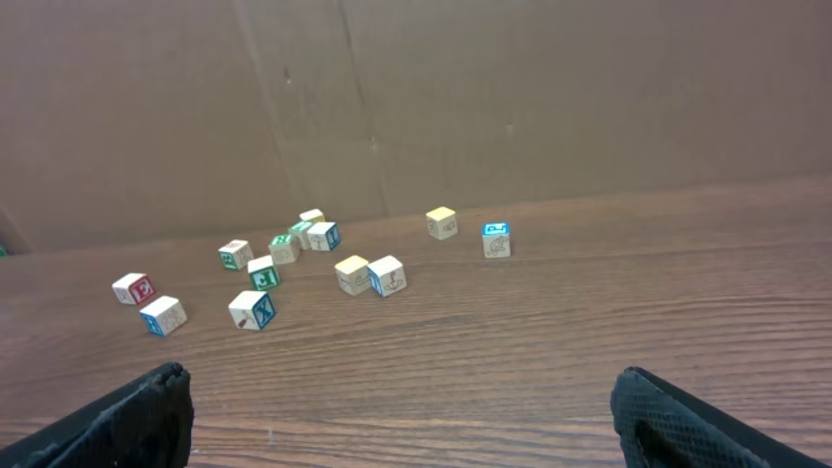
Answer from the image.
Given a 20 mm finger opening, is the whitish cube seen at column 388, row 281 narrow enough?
no

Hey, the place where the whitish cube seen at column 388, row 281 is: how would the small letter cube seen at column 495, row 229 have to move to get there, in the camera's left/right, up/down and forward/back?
left 121 mm, down 56 mm, back 30 mm

